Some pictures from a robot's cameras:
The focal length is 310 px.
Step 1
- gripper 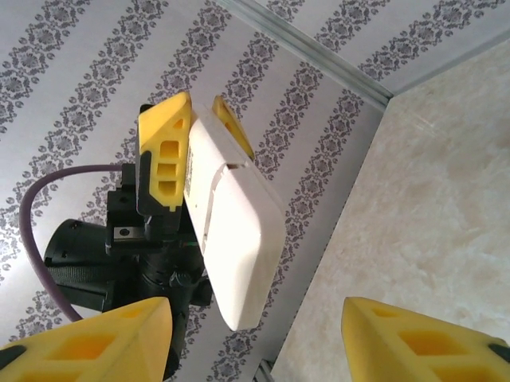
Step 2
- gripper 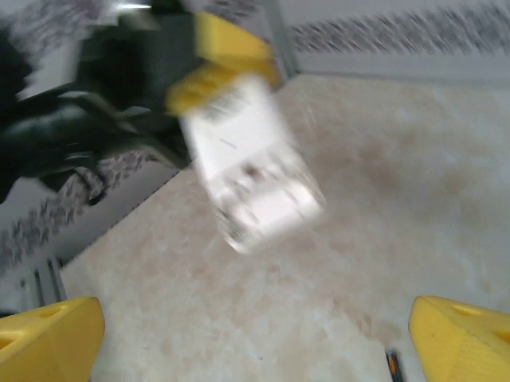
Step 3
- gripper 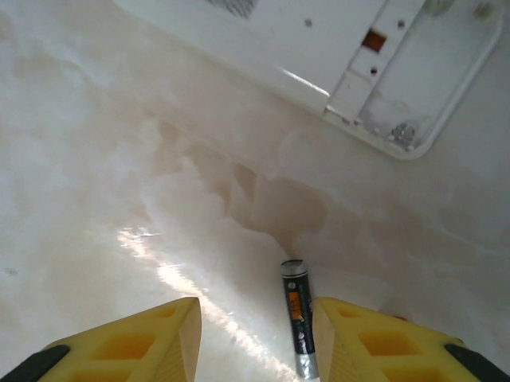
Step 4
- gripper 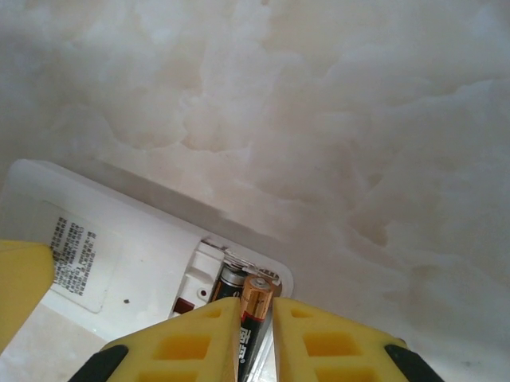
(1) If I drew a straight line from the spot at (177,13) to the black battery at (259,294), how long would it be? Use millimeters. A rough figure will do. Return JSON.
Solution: {"value_mm": 119}
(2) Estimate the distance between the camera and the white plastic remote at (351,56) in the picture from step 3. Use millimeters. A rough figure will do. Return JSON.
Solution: {"value_mm": 96}
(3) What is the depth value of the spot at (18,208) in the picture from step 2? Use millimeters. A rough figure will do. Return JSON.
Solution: {"value_mm": 583}
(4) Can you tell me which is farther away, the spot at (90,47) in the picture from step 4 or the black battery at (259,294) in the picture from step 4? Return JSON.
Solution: {"value": "spot at (90,47) in the picture from step 4"}
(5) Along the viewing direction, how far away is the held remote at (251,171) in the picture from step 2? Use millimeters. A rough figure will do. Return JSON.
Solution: {"value_mm": 159}
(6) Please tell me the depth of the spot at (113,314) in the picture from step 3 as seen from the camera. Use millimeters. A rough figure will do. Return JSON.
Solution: {"value_mm": 137}
